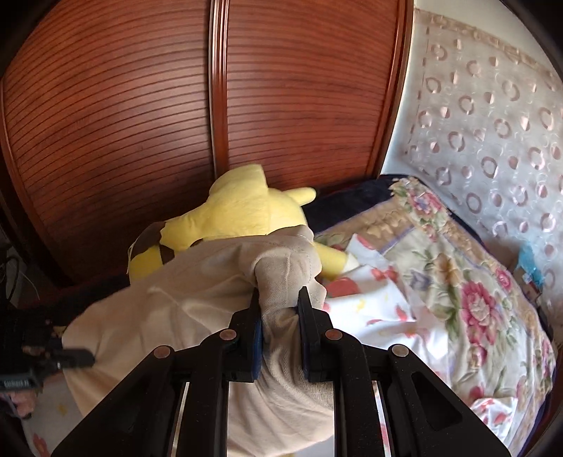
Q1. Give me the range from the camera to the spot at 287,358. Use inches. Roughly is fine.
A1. 4 in

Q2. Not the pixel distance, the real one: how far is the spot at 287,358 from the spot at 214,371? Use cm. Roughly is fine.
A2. 4 cm

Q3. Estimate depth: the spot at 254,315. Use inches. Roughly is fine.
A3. 4 in

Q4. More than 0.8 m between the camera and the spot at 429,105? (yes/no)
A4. Yes

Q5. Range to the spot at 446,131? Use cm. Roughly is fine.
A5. 104 cm

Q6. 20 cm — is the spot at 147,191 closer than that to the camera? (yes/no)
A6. No

